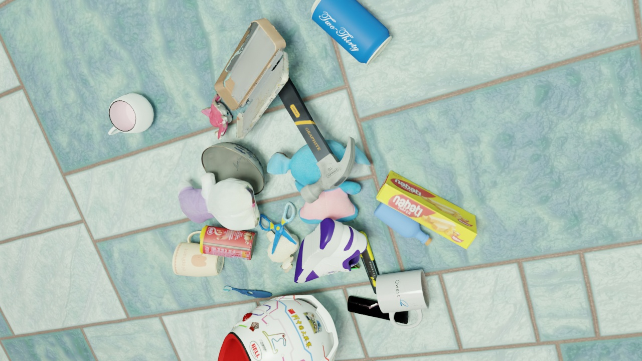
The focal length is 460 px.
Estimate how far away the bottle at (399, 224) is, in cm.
96.8
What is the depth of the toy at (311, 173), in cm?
96.7
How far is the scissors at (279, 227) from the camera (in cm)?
105.1
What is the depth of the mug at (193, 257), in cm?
112.8
